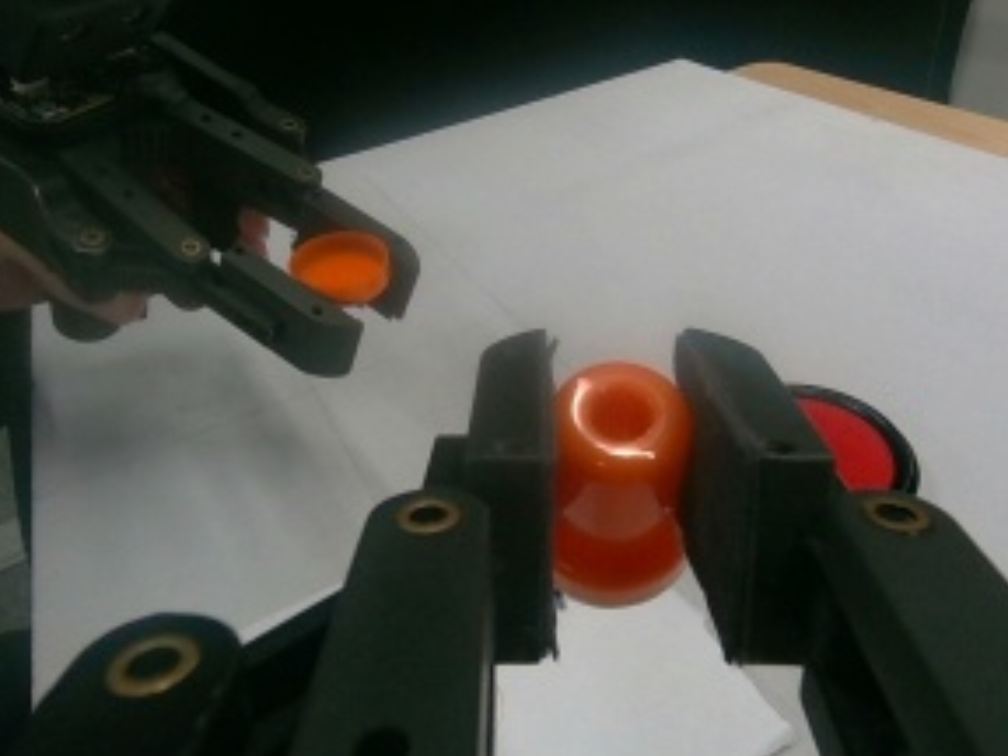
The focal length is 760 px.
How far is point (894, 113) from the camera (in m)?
0.53
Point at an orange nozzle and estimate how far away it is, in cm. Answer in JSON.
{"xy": [341, 257], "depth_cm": 20.7}
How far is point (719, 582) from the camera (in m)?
0.08
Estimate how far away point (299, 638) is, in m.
0.07
